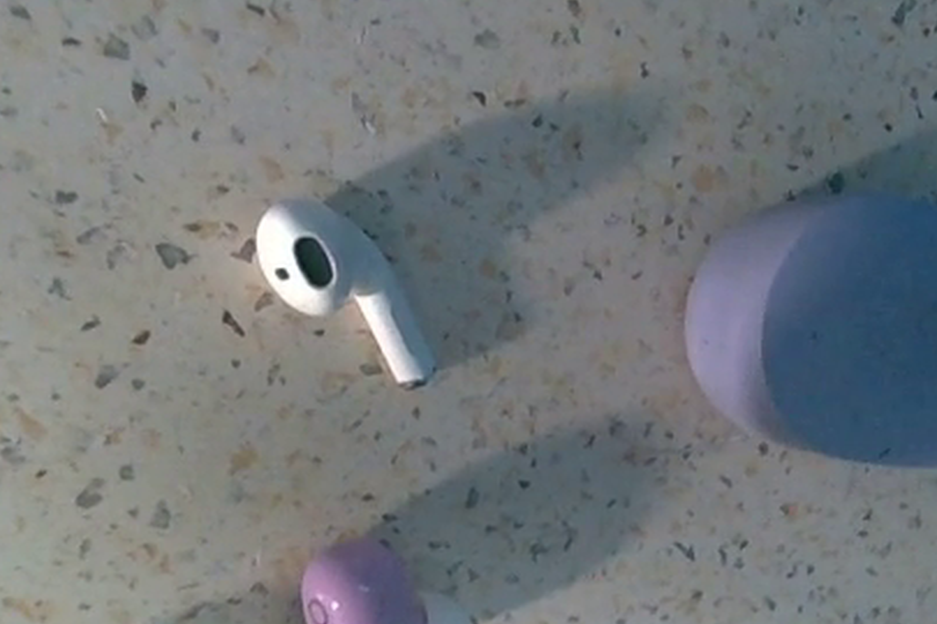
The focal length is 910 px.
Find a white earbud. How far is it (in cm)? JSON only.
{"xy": [320, 262], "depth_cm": 11.2}
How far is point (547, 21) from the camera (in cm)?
13.3
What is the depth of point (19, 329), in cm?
11.6
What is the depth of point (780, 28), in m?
0.15
